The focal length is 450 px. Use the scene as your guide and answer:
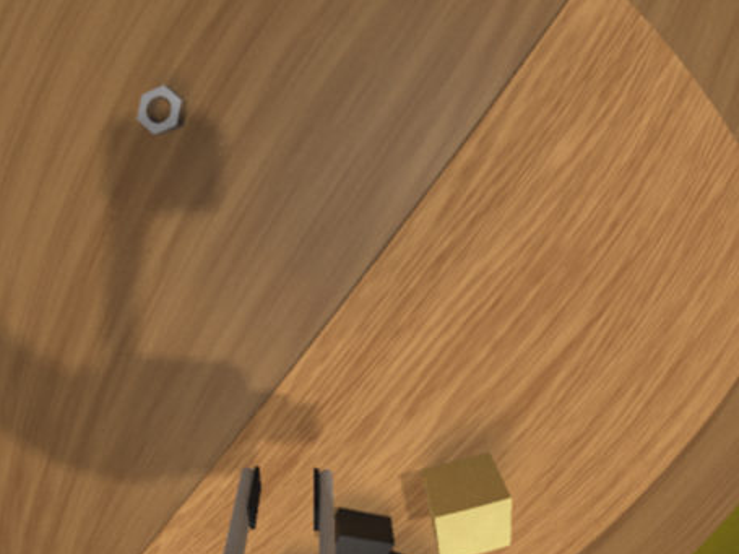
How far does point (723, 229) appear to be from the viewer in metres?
0.178

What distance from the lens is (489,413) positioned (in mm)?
190

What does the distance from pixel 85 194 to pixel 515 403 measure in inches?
8.10

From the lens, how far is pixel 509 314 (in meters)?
0.178

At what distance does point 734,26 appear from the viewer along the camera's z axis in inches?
6.02

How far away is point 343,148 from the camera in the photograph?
158 millimetres

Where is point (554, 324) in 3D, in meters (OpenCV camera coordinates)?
(0.080, 0.020, 0.181)

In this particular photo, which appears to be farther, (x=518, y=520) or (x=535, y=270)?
(x=518, y=520)

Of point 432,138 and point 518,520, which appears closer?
point 432,138

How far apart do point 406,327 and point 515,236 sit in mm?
56

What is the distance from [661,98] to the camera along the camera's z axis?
0.159 metres

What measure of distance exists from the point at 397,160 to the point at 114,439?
18.3cm

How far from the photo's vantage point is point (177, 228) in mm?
160

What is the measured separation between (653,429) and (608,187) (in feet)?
0.455

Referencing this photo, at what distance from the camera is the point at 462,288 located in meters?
0.174

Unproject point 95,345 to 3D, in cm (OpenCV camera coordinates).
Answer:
(-12.1, 3.0, 17.0)
